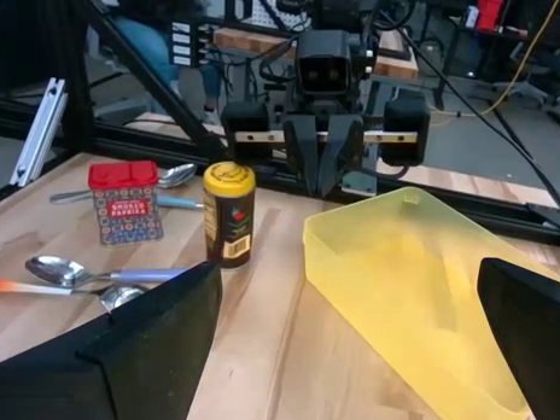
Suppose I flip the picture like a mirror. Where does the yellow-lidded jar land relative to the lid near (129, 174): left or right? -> left
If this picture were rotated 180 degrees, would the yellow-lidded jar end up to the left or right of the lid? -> left
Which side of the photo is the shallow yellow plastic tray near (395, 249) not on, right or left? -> left
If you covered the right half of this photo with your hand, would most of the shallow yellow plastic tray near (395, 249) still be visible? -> no
